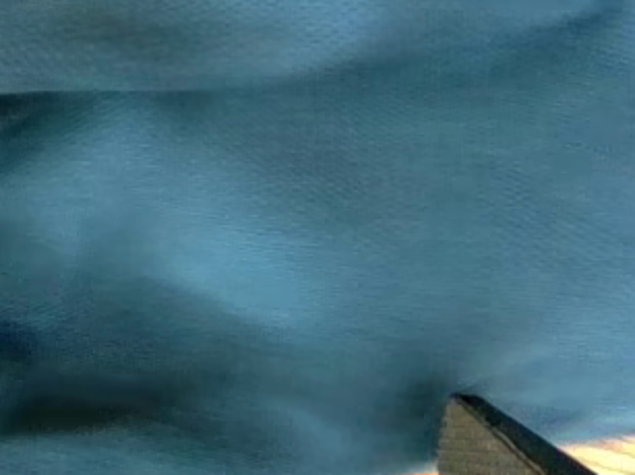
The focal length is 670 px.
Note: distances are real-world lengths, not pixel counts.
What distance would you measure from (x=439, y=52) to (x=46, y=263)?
2.99 inches

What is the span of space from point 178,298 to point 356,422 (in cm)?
3.9

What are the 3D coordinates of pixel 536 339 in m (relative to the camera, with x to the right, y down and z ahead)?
(0.036, 0.017, 0.119)

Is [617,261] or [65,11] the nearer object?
[65,11]

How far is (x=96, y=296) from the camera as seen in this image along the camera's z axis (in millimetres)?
119

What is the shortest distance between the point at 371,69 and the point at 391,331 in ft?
0.147

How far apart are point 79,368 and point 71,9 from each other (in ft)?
0.214

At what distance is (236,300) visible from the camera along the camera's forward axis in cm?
11.8

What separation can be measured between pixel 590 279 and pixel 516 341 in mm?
16

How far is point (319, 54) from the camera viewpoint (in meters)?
0.100

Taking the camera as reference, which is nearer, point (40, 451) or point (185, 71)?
point (185, 71)

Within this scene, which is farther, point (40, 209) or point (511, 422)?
point (40, 209)

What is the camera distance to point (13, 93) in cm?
10.1

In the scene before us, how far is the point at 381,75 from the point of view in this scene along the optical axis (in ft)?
0.347

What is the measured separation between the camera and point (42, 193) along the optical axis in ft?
0.366

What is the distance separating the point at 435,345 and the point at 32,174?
7.5cm

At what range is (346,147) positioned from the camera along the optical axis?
109 millimetres

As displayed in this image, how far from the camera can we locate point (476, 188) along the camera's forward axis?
0.369 ft

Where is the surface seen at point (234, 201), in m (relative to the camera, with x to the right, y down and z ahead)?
(-0.014, -0.006, 0.111)

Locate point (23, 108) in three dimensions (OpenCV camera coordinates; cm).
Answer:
(-4.9, -2.1, 10.4)

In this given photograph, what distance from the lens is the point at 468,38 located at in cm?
10.3
